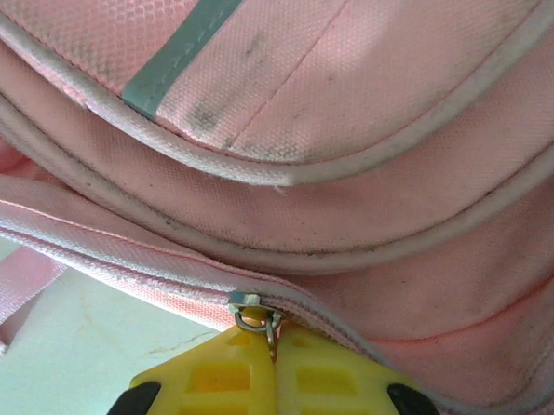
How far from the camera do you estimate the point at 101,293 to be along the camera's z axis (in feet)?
0.591

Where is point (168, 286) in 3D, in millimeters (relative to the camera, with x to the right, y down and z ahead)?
(-27, 20, 91)

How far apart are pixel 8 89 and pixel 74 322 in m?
0.132

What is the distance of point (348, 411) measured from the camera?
0.193 ft

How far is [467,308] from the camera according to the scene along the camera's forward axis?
123 millimetres

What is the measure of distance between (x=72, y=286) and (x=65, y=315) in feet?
0.053

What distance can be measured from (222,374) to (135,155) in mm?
60

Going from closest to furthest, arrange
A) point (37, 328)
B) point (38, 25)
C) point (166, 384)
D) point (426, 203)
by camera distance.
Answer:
point (166, 384), point (38, 25), point (426, 203), point (37, 328)

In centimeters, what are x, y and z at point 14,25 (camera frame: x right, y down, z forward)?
(-6.2, -4.3, 8.5)

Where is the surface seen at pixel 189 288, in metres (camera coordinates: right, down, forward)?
(-0.022, 0.020, 0.090)

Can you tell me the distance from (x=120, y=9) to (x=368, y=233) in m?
0.087

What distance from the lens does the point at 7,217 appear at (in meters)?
0.089

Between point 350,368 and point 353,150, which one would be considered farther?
point 353,150

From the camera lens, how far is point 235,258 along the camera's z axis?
10.2 cm

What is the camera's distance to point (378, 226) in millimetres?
108

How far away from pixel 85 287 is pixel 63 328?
26 mm

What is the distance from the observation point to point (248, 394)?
6.0 cm

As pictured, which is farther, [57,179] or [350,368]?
[57,179]

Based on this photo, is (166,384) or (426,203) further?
(426,203)

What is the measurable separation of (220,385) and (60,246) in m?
0.054

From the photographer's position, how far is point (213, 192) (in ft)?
0.334

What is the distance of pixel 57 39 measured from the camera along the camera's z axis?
85 millimetres

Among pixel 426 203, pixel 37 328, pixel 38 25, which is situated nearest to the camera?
pixel 38 25
